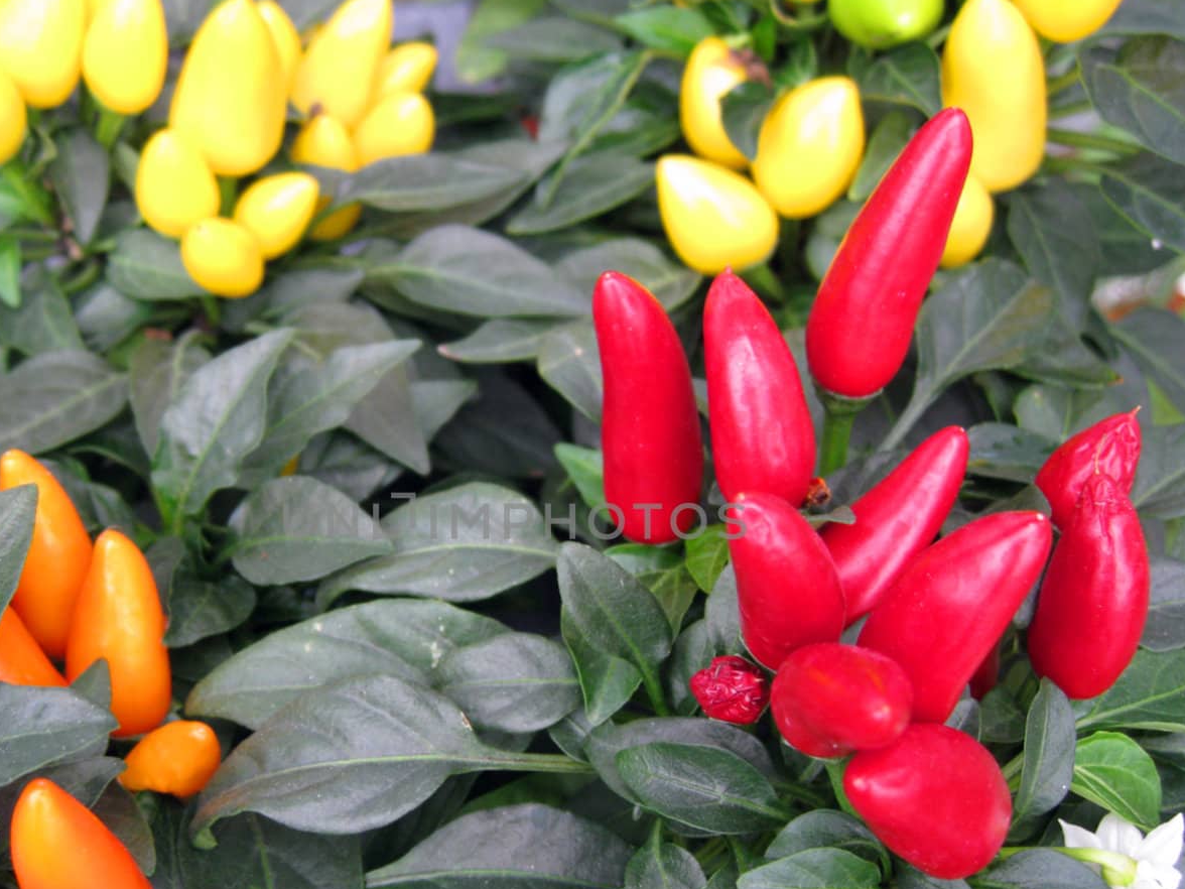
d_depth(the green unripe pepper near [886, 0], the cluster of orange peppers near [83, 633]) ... 5cm
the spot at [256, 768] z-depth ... 27cm
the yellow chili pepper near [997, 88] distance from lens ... 33cm
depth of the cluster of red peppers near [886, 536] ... 25cm
